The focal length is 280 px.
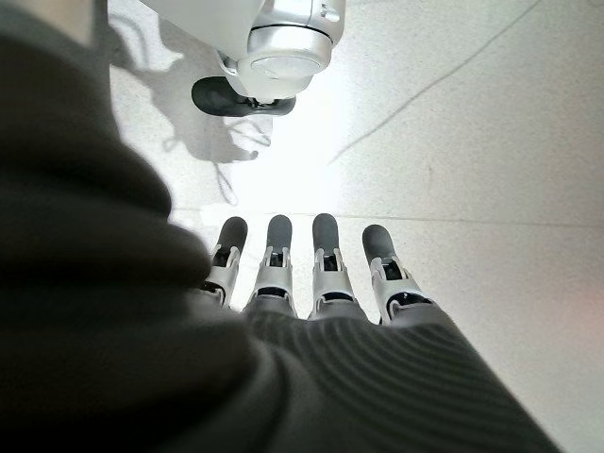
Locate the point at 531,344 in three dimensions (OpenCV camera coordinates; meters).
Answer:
(0.602, 0.274, 0.653)

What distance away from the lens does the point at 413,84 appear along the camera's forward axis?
535 mm

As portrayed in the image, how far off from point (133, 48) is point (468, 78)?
2.049 ft

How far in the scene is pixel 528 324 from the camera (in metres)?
0.645

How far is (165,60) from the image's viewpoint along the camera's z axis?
0.488 metres

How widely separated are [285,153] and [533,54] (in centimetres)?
55.0

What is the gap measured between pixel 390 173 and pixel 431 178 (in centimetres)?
8.9

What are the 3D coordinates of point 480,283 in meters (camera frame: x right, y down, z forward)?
(0.449, 0.120, 0.617)

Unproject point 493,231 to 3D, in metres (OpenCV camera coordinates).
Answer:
(0.462, 0.005, 0.599)

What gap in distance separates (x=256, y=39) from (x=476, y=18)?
1.897ft

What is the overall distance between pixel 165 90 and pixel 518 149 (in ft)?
2.318

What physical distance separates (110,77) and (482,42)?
70.0cm

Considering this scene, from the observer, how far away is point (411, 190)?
1.861 feet

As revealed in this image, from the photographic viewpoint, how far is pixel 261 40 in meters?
0.212

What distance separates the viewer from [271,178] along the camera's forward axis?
1.782 ft

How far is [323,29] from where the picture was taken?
213 mm

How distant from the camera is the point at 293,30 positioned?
0.682 feet

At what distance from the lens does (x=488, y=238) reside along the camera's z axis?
0.601m
